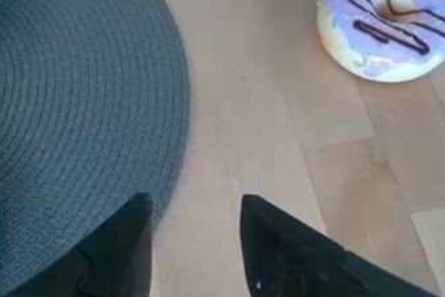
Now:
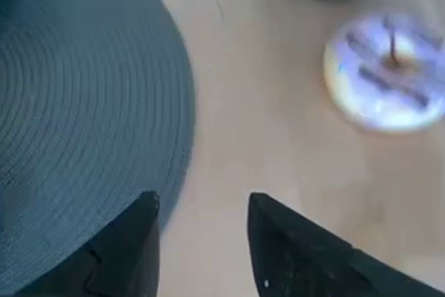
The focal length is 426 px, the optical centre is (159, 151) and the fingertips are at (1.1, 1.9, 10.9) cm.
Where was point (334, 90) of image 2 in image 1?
[331, 46]
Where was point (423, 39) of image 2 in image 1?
out of view
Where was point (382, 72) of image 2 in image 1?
[379, 23]
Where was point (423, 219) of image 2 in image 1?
[433, 169]
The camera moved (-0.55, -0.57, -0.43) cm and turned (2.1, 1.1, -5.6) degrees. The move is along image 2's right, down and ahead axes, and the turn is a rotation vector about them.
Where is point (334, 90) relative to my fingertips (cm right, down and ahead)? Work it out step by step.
In image 1: (331, 46)
Lens distortion: small
Without the rotation = (331, 46) rotated by (-2.1, -1.1, 5.6) degrees = (329, 80)
Disparity in y = 80 - 90 = -10 px
Pixels from centre = 80 - 151 = -71 px
Depth = (focal length · move down - pixels from centre · move ahead) / disparity = (426 · (-0.57) - (-71) · (-0.43)) / (-10) = (-242.82 - 30.53) / (-10) = -273.35 / (-10) = 27.3 cm
Right of the camera ≈ 11.4 cm
Down from the camera ≈ -4.0 cm
Offset = (right, down, depth) - fingertips = (11.4, -4.0, 27.3) - (1.1, 1.9, 10.9) = (10.3, -5.9, 16.4) cm
Between the fingers? no
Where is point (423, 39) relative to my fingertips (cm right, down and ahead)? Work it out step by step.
In image 1: out of view, so can't triangulate
Estimated depth ≈ 27.0 cm
Right of the camera ≈ 17.0 cm
Down from the camera ≈ -7.2 cm
Offset = (right, down, depth) - fingertips = (17.0, -7.2, 27.0) - (1.1, 1.9, 10.9) = (15.9, -9.1, 16.1) cm
Between the fingers? no
